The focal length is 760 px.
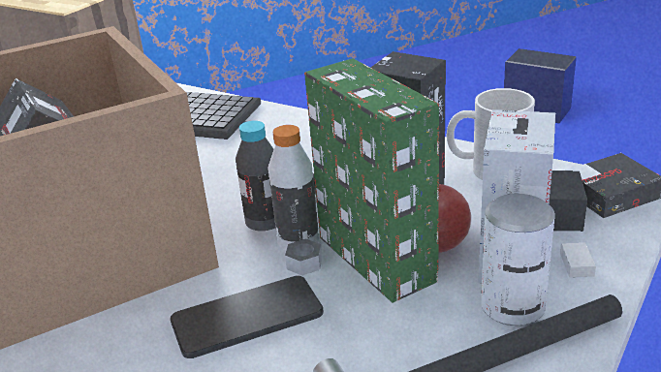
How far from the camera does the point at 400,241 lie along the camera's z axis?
0.775 meters

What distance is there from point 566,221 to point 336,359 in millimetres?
338

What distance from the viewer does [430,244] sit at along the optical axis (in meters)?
0.801

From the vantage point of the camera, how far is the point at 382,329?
30.45 inches

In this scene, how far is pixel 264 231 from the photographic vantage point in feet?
3.105

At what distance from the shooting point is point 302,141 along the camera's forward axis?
3.765 ft

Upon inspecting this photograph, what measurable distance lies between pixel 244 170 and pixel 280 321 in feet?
0.676

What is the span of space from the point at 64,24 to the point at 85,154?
1212 mm

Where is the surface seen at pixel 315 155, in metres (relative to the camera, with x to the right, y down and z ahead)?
(-0.017, -0.034, 0.858)

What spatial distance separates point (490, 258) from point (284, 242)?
268 mm

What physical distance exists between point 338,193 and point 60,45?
394 mm

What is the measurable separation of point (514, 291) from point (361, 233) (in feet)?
0.572

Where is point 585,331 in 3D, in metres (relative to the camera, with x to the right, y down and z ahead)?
(0.255, 0.145, 0.748)

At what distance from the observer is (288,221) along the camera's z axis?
882 mm

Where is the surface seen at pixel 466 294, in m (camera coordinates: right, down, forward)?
(0.146, 0.117, 0.811)

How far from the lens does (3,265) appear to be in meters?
0.755

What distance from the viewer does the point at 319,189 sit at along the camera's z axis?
2.882 ft

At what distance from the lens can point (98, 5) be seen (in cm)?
190.7
